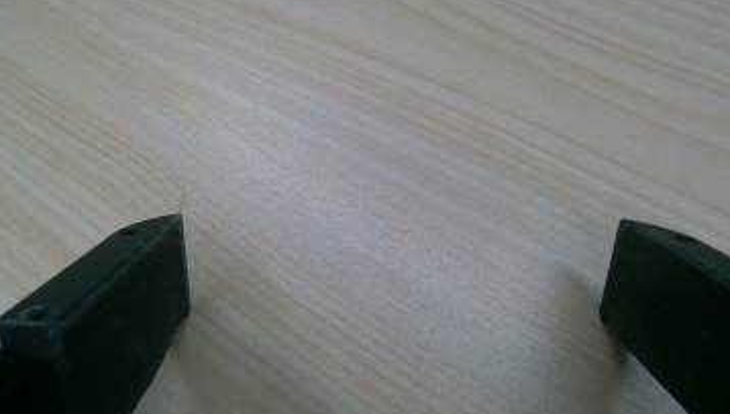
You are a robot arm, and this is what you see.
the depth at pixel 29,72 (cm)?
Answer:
12.6 cm
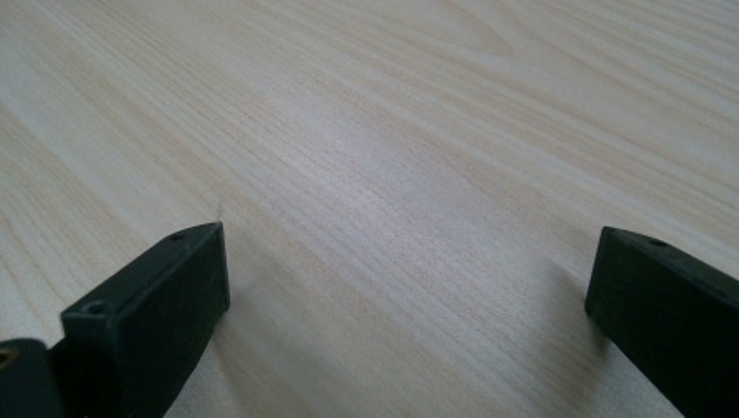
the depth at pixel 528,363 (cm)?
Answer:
9.1 cm
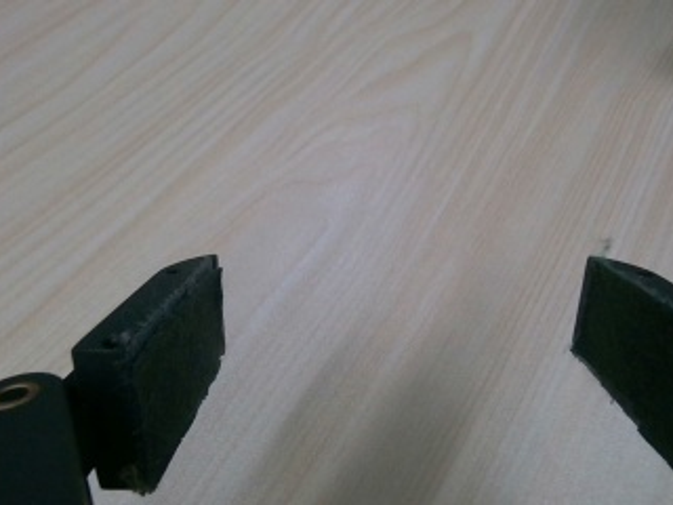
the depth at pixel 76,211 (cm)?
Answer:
17.1 cm
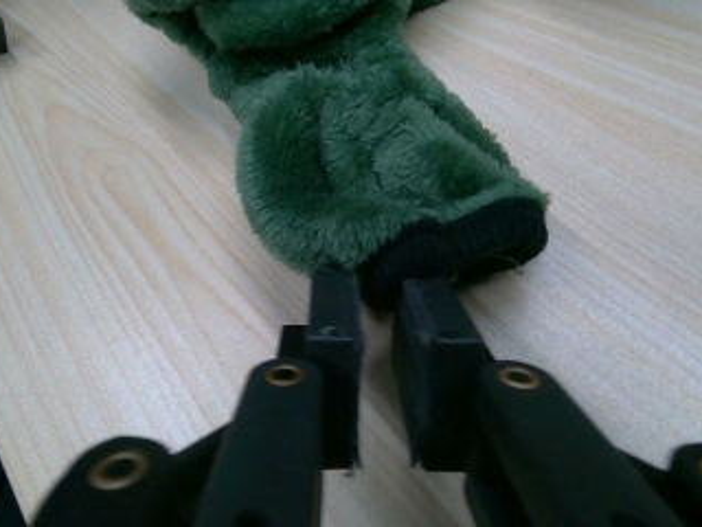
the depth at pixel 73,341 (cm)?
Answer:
13.6 cm
